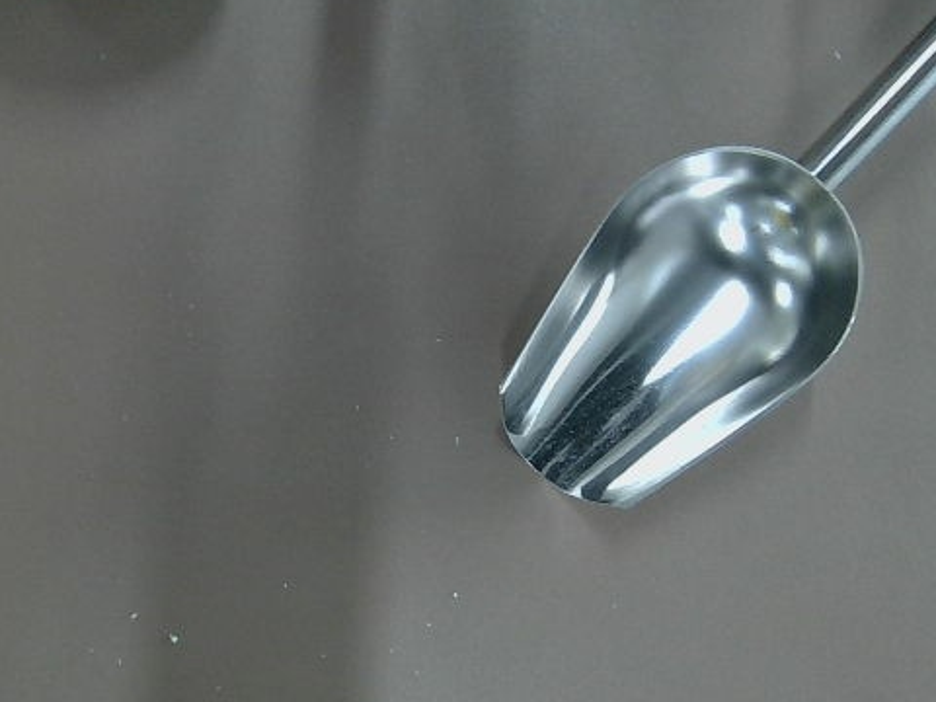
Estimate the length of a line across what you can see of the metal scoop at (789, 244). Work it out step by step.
True size ≈ 8.1 cm
Endpoints: (698, 153), (855, 310)
Size in pixels = √((855 − 698)² + (310 − 153)²) = 222 px
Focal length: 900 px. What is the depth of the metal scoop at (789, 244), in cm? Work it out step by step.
Distance from the camera = focal length × true size / size in pixels = 900 × 8.1 / 222 = 32.8 cm
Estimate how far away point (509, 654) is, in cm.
37.0
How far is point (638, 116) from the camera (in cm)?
37.7
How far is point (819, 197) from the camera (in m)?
0.325
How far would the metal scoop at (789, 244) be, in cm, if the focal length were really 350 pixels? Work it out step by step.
Distance from the camera = focal length × true size / size in pixels = 350 × 8.1 / 222 = 12.8 cm
